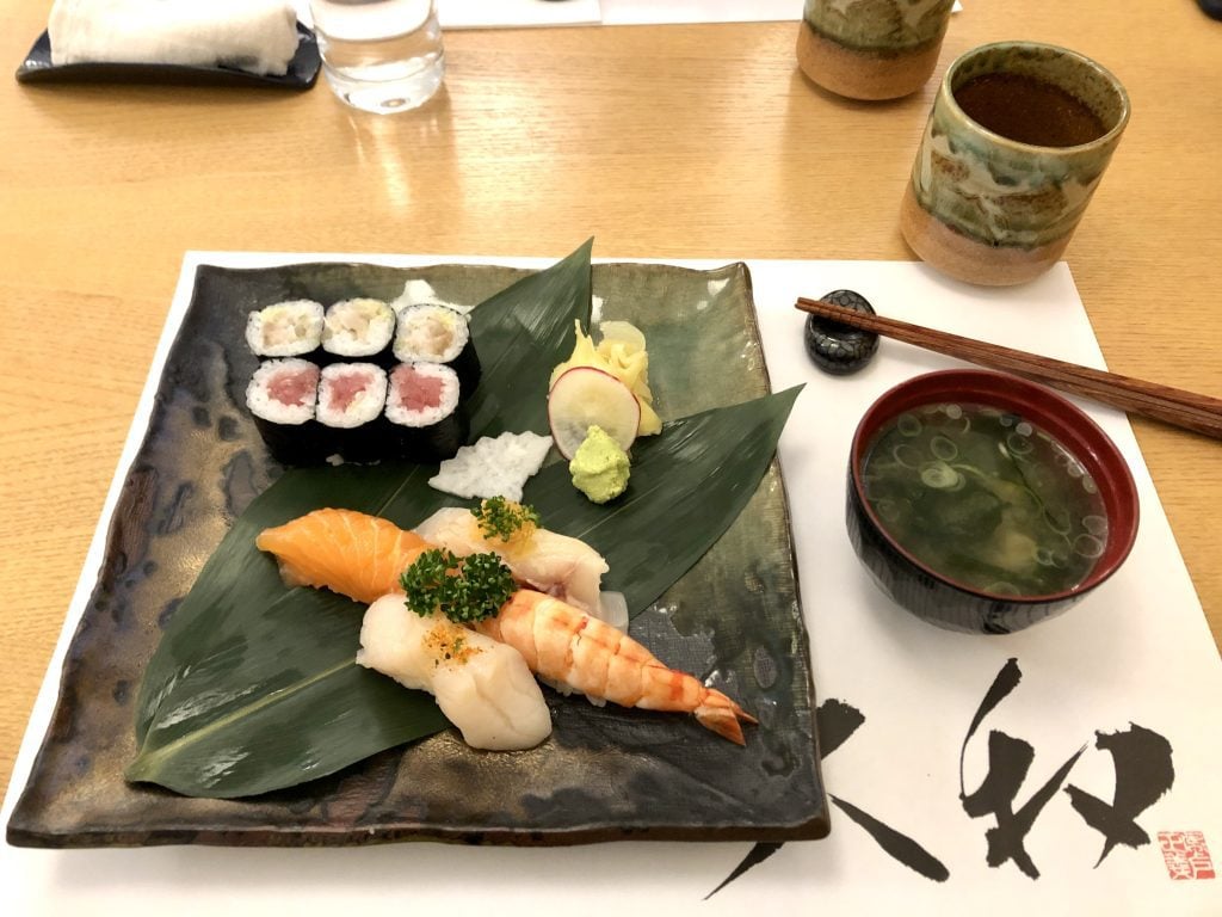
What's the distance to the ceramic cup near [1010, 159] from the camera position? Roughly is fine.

44 centimetres.

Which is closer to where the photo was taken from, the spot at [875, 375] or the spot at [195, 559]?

The spot at [195, 559].

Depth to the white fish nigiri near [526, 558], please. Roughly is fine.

39 centimetres.

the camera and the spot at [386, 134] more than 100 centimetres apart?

No.

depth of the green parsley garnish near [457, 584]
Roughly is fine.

37 centimetres.

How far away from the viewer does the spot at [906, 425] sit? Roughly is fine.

39 centimetres.

